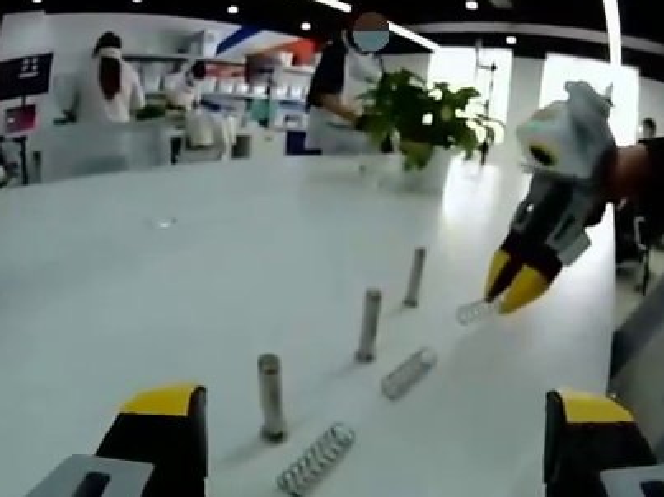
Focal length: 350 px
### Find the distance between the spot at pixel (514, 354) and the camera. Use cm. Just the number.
26.1

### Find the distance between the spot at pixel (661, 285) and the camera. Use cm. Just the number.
23.3

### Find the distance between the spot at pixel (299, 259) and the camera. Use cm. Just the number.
43.3

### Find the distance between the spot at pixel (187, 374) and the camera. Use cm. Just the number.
22.3

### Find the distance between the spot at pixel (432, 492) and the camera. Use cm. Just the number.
14.7

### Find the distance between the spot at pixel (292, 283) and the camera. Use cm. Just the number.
37.0

